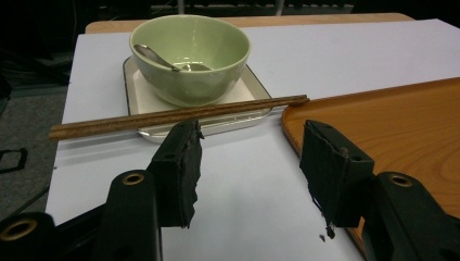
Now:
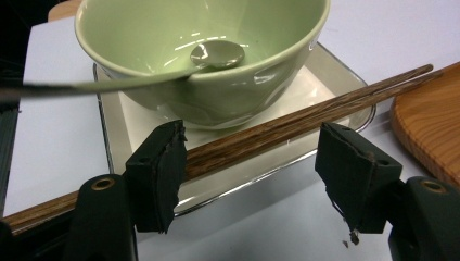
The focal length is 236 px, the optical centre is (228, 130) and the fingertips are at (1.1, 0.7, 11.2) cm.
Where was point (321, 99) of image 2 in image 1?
[245, 99]
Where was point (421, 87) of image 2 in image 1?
[302, 106]
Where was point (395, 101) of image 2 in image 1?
[285, 110]
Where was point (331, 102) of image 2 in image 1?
[248, 102]
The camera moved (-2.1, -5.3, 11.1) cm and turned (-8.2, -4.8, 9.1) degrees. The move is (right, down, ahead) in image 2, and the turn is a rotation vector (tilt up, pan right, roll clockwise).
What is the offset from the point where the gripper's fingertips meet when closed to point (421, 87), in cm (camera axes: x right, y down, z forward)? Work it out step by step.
Match in image 1: (302, 106)
Lens distortion: small
Corrected for the turn = (302, 106) rotated by (8.2, 4.8, -9.1) degrees = (319, 56)
Disparity in x = 319 - 421 = -102 px
Pixels from centre = 319 - 228 = 91 px
Depth = (focal length × move right - pixels from centre × move ahead) / disparity = (236 × (-2.1) - 91 × 11.1) / (-102) = (-495.6 - 1010.1) / (-102) = -1505.7 / (-102) = 14.8 cm
Right of the camera = (x - centre x) × depth / focal length = (421 - 228) × 14.8 / 236 = 12.1 cm
Down from the camera = (y - centre y) × depth / focal length = (87 - 130) × 14.8 / 236 = -2.7 cm
Offset = (right, down, depth) - fingertips = (12.1, -2.7, 14.8) - (1.1, 0.7, 11.2) = (11.0, -3.4, 3.6) cm
Between the fingers? no
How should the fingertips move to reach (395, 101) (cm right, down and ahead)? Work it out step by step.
Match in image 1: (285, 110)
Lens distortion: small
Corrected for the turn = (285, 110) rotated by (8.2, 4.8, -9.1) degrees = (301, 64)
Disparity in x = 301 - 395 = -94 px
Pixels from centre = 301 - 228 = 73 px
Depth = (focal length × move right - pixels from centre × move ahead) / disparity = (236 × (-2.1) - 73 × 11.1) / (-94) = (-495.6 - 810.3) / (-94) = -1305.9 / (-94) = 13.9 cm
Right of the camera = (x - centre x) × depth / focal length = (395 - 228) × 13.9 / 236 = 9.8 cm
Down from the camera = (y - centre y) × depth / focal length = (101 - 130) × 13.9 / 236 = -1.7 cm
Offset = (right, down, depth) - fingertips = (9.8, -1.7, 13.9) - (1.1, 0.7, 11.2) = (8.7, -2.4, 2.7) cm
Between the fingers? no
